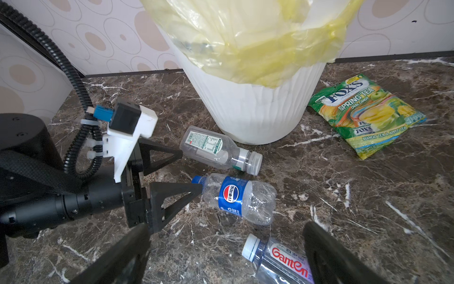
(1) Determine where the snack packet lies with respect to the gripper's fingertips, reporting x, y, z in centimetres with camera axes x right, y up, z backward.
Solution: (25.7, 9.3, -19.6)
